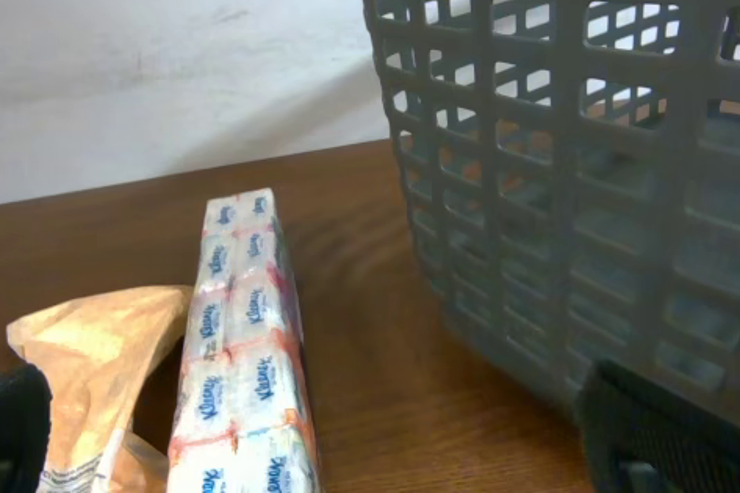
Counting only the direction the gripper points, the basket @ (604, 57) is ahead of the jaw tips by 7.6 cm.
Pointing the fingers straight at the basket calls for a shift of 7.7 cm right and 4.9 cm up.
